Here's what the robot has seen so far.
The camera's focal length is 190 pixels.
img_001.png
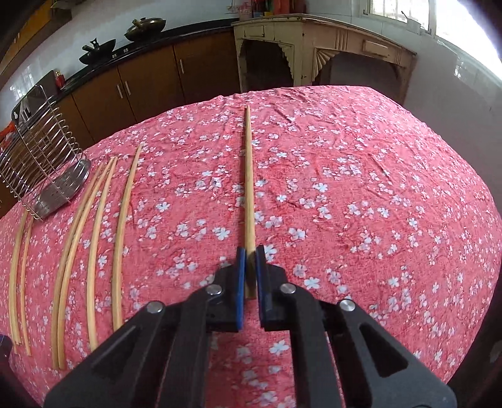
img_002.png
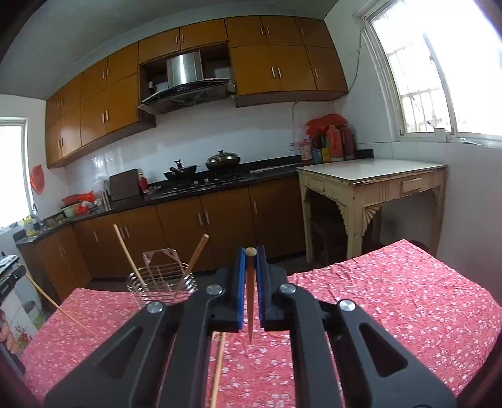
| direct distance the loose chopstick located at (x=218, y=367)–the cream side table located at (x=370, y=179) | 754 millimeters |
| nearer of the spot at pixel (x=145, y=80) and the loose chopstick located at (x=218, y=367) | The loose chopstick located at (x=218, y=367) |
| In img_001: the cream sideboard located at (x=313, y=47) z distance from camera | 436 millimeters |
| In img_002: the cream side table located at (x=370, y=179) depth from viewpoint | 638 millimeters |
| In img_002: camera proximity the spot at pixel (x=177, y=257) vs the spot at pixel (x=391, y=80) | The spot at pixel (x=177, y=257) |
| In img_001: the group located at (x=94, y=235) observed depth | 135 millimeters |
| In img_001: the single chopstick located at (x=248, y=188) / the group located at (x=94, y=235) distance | 152 millimeters |
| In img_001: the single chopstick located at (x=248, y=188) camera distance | 160 millimeters |
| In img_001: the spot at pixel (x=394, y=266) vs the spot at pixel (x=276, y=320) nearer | The spot at pixel (x=276, y=320) |
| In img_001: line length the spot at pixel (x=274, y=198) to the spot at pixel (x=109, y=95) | 1316 millimeters |
